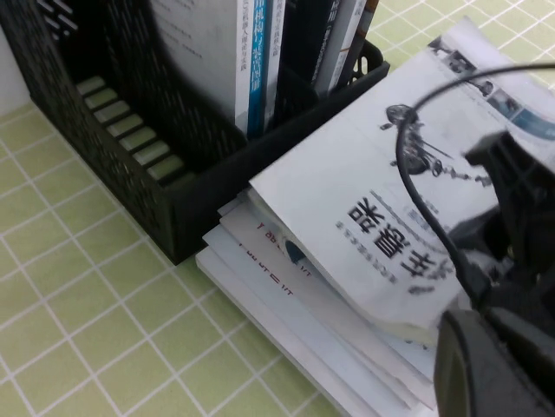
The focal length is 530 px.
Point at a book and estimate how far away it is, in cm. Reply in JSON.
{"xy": [349, 12], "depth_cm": 44.3}
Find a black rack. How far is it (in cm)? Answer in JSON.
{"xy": [66, 43], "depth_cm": 55.0}
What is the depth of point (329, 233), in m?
0.381
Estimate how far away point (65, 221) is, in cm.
48.6
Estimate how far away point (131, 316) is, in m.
0.439
